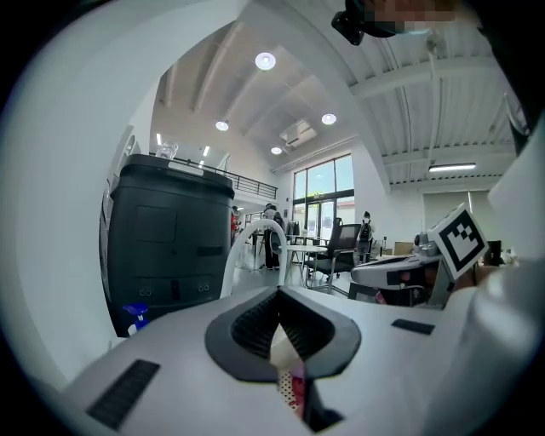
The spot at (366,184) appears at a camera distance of 3.8 metres.
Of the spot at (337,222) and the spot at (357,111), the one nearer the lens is the spot at (357,111).
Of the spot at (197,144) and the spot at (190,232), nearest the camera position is the spot at (190,232).
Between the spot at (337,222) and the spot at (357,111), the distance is 1.7 metres.
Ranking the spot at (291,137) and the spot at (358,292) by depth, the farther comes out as the spot at (291,137).
